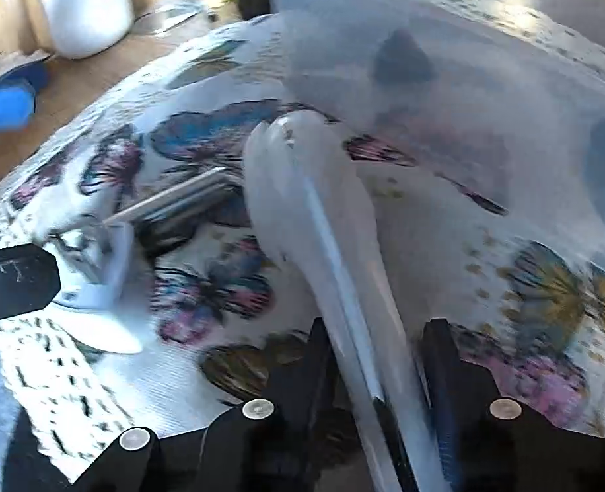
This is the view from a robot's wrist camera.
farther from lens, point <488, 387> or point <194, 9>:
point <194, 9>
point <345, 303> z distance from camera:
102 millimetres
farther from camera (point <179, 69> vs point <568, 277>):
point <179, 69>
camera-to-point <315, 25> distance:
160 millimetres
